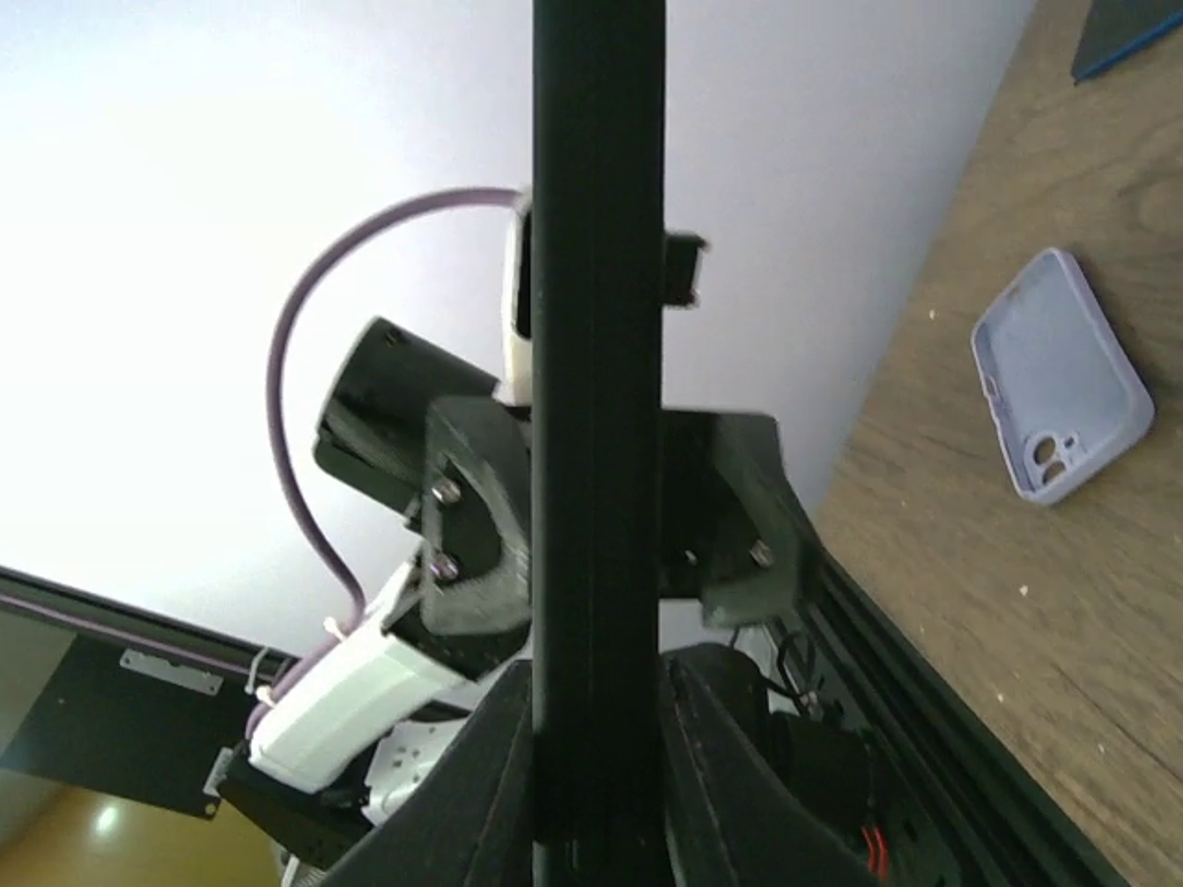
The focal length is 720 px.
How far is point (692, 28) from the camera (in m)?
0.616
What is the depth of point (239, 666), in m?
0.752
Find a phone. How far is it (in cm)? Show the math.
Position in the image: (596, 370)
Edge pixels: (535, 443), (657, 443)
Size in pixels = 657 − 535 = 122 px
Real size ≈ 1.2 cm
Depth = focal length × real size / size in pixels = 720 × 1.2 / 122 = 7.1 cm
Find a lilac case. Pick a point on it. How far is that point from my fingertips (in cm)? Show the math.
Where the fingertips would meet: at (599, 703), depth ≈ 9.5 cm
Lilac case: at (1058, 379), depth ≈ 38.4 cm
Forward = object depth − fingertip depth = 38.4 − 9.5 = 28.9 cm
Right of the fingertips ≈ 25.2 cm
Down from the fingertips ≈ -6.9 cm
Distance = √(forward² + right² + down²) = √(28.9² + 25.2² + (-6.9)²) = 39.0 cm
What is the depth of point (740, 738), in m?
0.070
